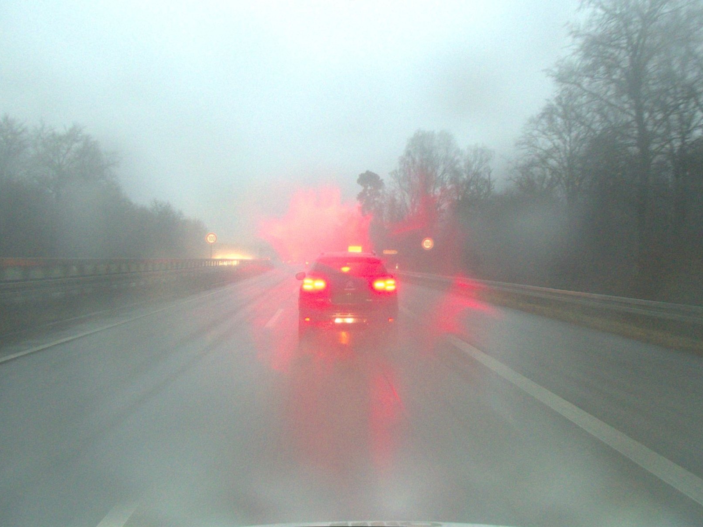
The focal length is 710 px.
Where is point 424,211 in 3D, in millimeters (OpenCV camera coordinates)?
(4915, -3328, 48048)

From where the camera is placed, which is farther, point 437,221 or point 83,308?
point 437,221

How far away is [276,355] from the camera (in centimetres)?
1149

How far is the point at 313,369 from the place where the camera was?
1139cm

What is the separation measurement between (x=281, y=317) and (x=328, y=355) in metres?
0.97

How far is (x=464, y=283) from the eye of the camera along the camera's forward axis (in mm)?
47829

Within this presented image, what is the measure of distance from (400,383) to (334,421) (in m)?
4.69

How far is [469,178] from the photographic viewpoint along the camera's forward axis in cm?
4746

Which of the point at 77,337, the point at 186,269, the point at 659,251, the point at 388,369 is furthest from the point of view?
the point at 186,269

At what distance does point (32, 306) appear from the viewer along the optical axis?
56.6 feet

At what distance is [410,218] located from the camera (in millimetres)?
48170

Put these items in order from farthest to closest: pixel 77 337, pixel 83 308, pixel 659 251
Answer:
pixel 659 251 → pixel 83 308 → pixel 77 337

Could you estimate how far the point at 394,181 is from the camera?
48.0 m

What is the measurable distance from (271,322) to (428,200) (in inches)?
1470

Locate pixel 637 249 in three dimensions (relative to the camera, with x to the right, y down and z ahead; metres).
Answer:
(9.46, -0.45, 23.48)

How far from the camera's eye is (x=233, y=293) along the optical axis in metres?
47.5

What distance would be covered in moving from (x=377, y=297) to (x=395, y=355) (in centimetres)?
98

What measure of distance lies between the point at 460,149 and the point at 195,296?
65.3 feet

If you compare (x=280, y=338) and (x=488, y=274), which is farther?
(x=488, y=274)

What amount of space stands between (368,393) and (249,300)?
1454 inches

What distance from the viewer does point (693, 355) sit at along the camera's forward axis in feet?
39.8

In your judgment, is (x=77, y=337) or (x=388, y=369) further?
(x=77, y=337)

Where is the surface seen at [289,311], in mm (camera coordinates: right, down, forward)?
(-1005, 739, 11498)
